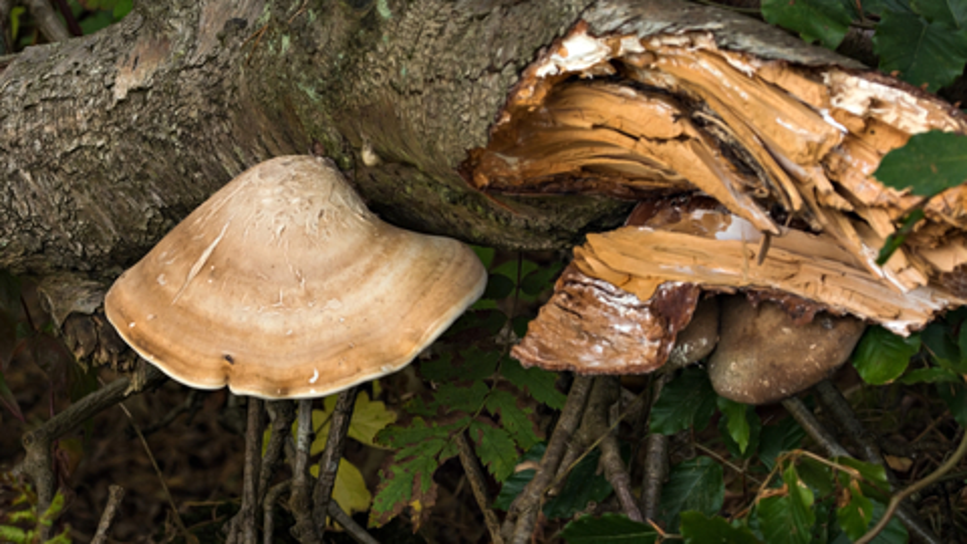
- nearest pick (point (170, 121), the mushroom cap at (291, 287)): mushroom cap at (291, 287)
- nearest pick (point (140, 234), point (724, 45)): point (724, 45)
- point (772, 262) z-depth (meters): 0.40
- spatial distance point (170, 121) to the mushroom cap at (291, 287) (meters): 0.13
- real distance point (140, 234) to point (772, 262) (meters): 0.34
